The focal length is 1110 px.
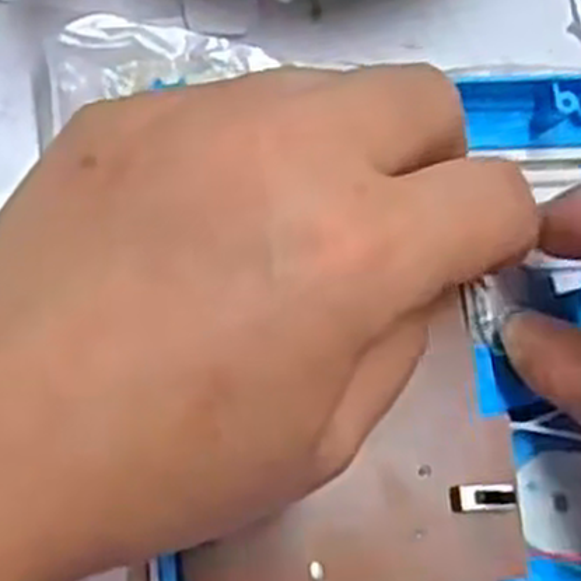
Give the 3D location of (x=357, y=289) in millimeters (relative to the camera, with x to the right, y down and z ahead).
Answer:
(11, 0, 191)

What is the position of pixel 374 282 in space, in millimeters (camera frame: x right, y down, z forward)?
(14, -2, 193)

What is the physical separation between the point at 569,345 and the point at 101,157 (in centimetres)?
11.2

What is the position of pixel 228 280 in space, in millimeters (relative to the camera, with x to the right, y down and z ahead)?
(-10, -2, 187)

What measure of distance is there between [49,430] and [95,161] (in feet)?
0.164

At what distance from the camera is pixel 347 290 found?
190mm

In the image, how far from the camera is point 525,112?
0.277 meters

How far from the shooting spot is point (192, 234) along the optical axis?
191 millimetres

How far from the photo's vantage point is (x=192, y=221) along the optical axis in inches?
7.53

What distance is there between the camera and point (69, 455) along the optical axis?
0.185 metres

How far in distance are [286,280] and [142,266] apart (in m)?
0.025

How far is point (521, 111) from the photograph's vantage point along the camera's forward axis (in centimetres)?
27.7

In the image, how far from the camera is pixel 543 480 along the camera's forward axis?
0.265 metres

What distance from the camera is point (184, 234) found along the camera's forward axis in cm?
19.1

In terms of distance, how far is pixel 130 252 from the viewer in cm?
19.3

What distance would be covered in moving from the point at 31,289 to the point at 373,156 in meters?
0.067

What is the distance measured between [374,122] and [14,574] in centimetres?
10.3

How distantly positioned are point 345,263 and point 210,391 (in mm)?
31
